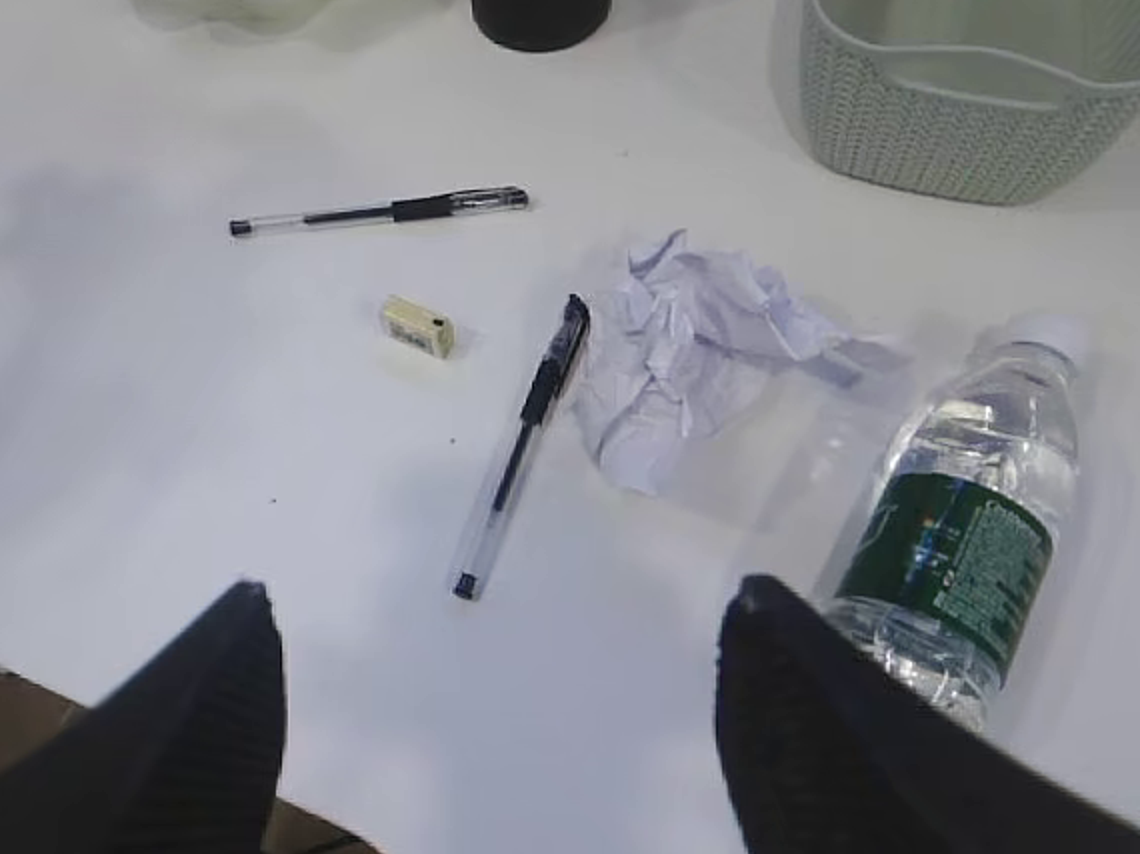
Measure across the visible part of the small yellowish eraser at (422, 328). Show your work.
Actual size ~ 3.5 cm
Edge pixels: (383, 312), (453, 341)
Size in the image = sqrt((453 - 383)**2 + (341 - 312)**2) = 76 px
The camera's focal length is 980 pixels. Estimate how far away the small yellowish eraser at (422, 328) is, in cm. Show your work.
Depth = focal length * actual size / size in the image = 980 * 3.5 / 76 = 45.1 cm
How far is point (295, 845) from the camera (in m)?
0.941
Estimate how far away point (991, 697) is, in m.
0.327
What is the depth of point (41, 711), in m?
1.157
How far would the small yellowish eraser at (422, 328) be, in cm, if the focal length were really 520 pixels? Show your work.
Depth = focal length * actual size / size in the image = 520 * 3.5 / 76 = 23.9 cm
